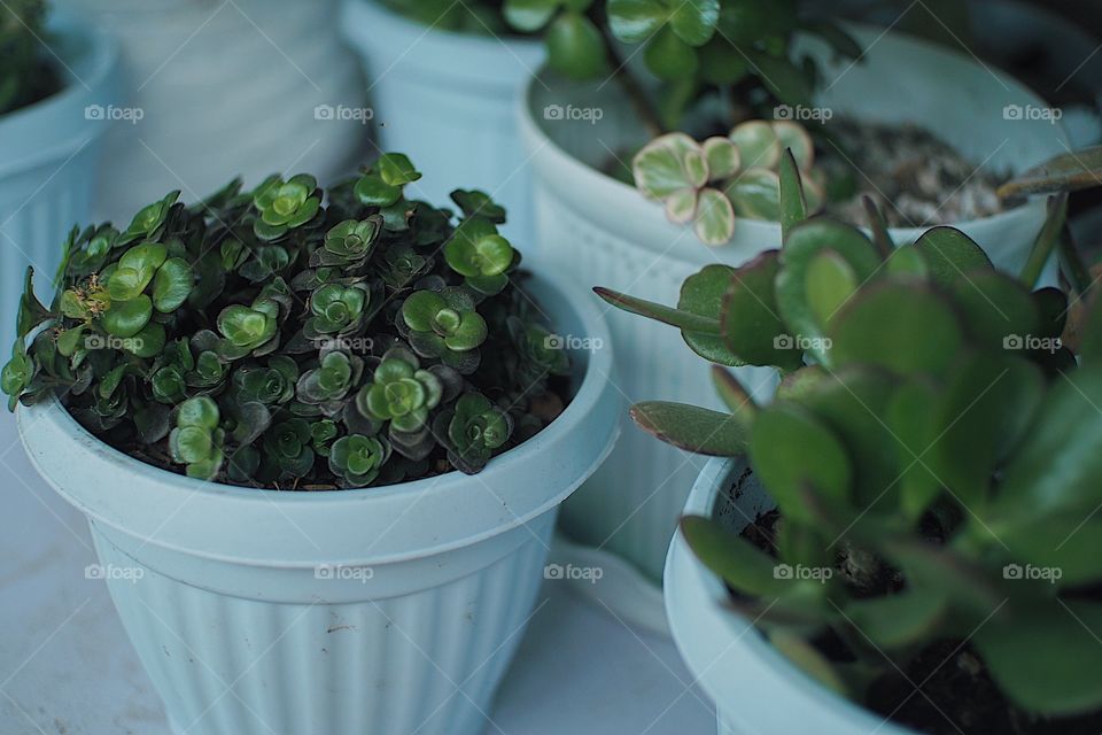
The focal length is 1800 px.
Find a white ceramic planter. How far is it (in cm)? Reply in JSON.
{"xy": [666, 250], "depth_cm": 52.8}
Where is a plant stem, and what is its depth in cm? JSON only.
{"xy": [631, 86], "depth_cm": 59.9}
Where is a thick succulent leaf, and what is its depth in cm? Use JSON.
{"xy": [897, 330], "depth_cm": 34.7}
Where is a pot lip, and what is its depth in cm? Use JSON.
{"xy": [379, 500], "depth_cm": 42.6}
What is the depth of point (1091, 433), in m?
0.348
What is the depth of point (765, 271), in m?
0.388
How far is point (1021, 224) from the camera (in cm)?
51.5
